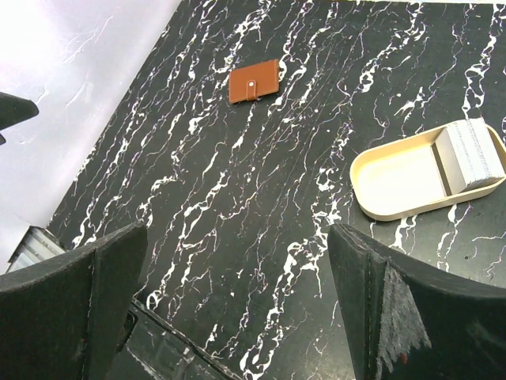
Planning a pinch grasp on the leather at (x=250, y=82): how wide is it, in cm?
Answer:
about 10.3 cm
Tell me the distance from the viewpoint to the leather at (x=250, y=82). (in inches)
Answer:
about 24.3 in
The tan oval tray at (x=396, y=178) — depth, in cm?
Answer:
about 45.7 cm
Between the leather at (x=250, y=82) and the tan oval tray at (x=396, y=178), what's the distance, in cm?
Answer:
about 33.4 cm
